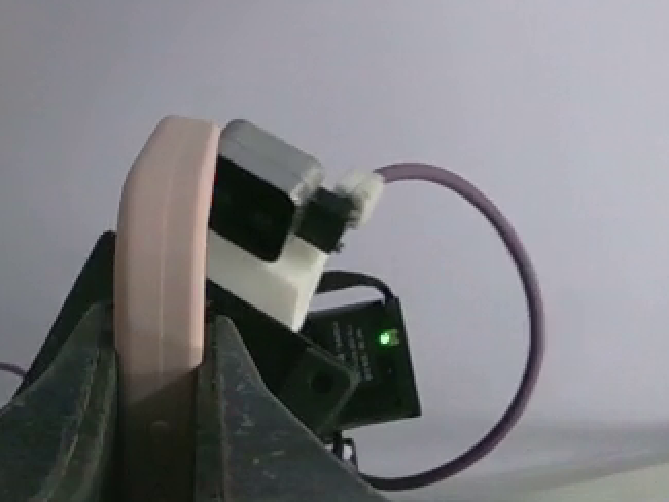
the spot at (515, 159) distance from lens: 87.9 cm.
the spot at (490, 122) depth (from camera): 86.0 cm.
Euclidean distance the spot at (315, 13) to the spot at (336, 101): 8.3 cm.
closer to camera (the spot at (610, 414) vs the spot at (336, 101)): The spot at (336, 101).
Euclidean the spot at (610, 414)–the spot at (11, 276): 64.7 cm.
